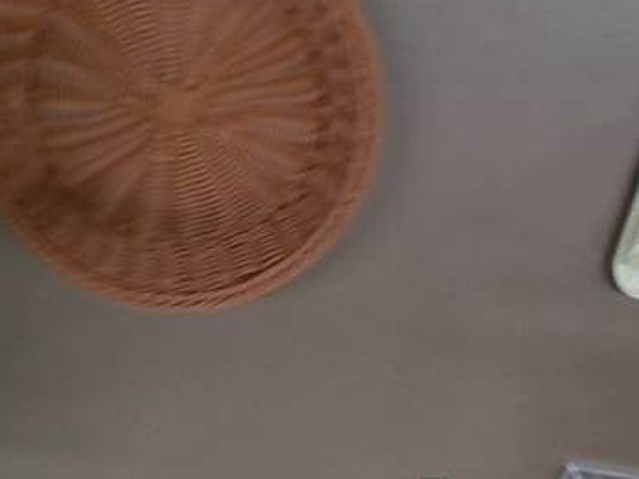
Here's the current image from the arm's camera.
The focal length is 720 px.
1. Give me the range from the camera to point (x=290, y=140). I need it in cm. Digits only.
53.9
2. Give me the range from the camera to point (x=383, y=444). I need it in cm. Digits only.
64.5
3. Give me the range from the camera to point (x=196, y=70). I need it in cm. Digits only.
52.0
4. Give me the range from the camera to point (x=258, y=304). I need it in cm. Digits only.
59.6
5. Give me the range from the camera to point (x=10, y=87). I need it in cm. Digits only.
49.9
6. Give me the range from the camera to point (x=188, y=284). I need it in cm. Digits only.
53.5
